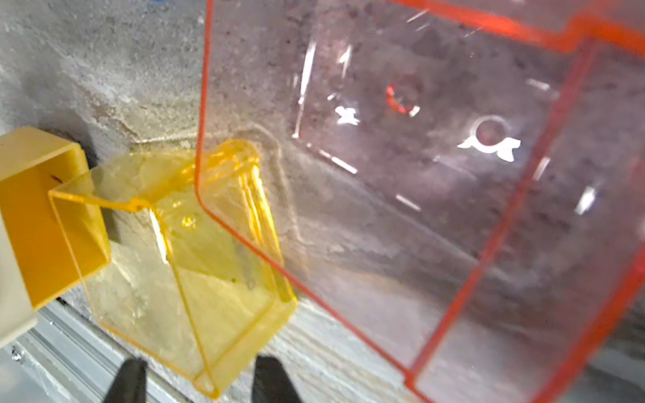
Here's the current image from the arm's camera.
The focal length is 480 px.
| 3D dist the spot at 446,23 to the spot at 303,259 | 66mm. |
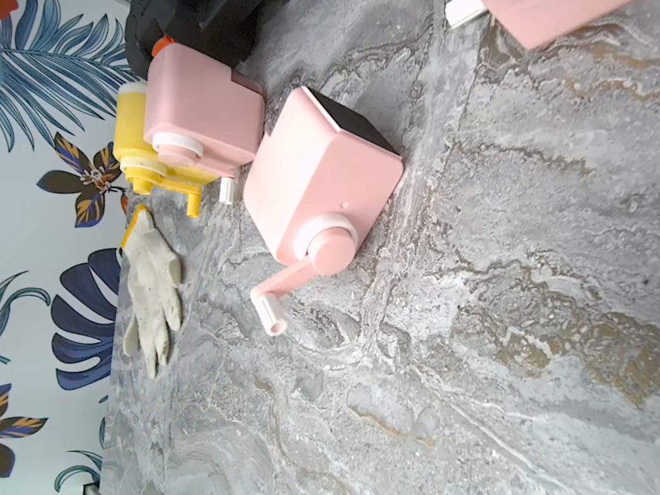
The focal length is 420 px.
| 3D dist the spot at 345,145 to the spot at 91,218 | 634mm. |
